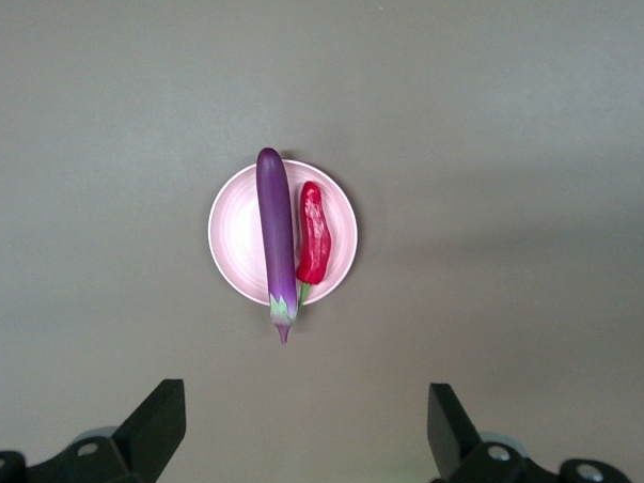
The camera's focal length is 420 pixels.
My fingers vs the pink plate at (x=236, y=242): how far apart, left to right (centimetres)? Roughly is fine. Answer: 12 centimetres to the left
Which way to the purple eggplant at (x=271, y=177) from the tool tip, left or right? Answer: left
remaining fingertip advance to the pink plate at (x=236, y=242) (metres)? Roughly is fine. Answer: approx. 0.41 metres
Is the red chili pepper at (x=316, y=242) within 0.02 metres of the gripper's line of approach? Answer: nope
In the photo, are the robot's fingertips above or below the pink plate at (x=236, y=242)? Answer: below
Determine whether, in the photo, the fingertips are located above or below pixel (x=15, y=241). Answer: below
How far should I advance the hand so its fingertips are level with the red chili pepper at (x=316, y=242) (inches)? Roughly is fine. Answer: approx. 15 inches
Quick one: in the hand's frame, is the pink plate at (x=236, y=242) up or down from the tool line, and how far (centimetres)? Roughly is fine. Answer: 4 centimetres up
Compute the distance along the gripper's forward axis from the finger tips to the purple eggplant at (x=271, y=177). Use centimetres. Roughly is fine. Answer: approx. 34 centimetres
